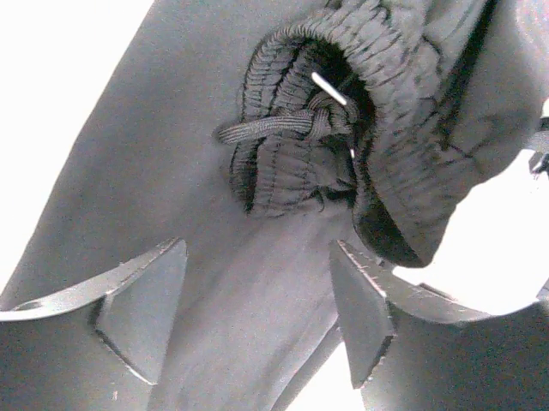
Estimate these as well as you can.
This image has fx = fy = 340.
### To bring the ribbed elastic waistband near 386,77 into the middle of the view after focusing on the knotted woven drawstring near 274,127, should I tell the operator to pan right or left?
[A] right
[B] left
A

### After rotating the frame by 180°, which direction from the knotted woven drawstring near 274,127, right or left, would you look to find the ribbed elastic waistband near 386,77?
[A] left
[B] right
A

